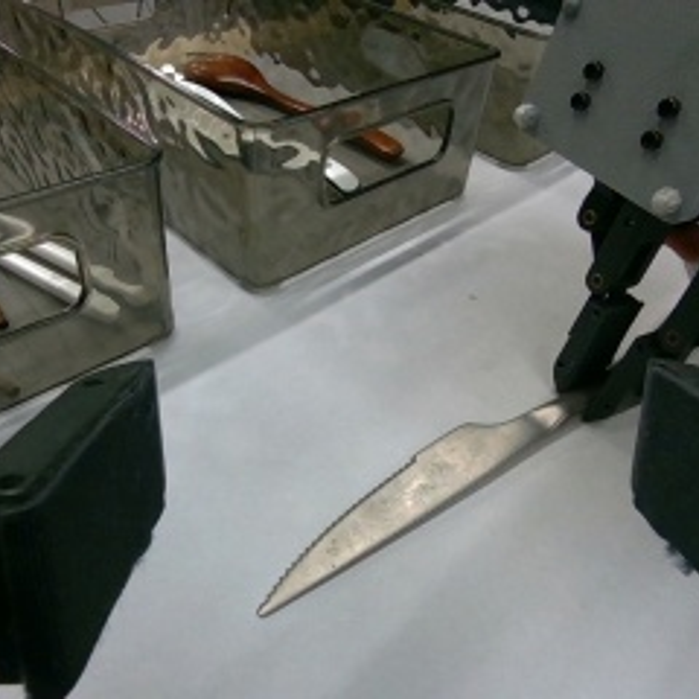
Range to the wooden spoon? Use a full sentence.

In this image, the depth of the wooden spoon is roughly 415 mm.

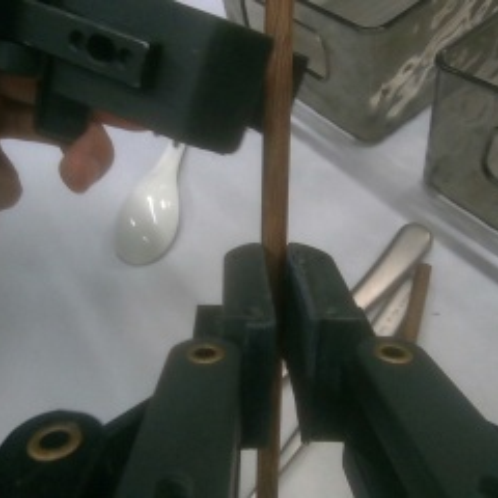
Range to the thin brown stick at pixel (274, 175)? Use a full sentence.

In this image, the depth of the thin brown stick at pixel (274, 175) is roughly 89 mm.

